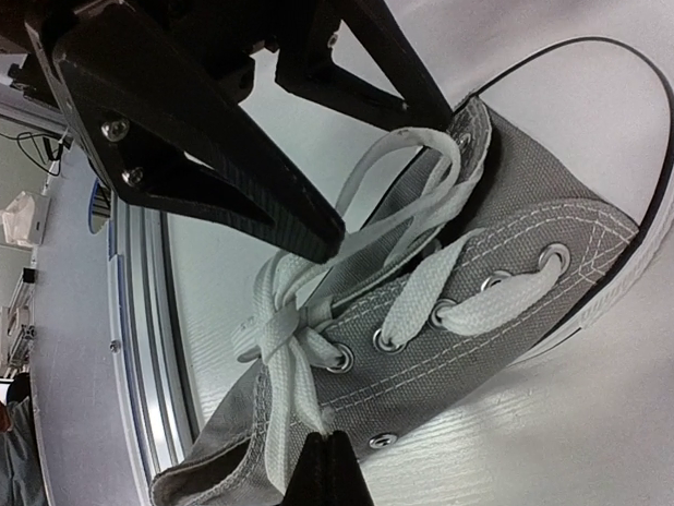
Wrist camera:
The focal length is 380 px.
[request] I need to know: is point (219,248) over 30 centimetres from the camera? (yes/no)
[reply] No.
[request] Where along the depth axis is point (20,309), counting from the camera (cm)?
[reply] 60.4 centimetres.
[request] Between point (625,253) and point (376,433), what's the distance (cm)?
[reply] 8.9 centimetres.
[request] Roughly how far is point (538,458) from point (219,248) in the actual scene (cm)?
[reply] 21.4 centimetres.
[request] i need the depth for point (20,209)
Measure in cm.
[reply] 53.4 centimetres.
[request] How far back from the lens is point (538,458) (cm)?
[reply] 11.4 centimetres.
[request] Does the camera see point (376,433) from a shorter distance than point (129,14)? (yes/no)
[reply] No.
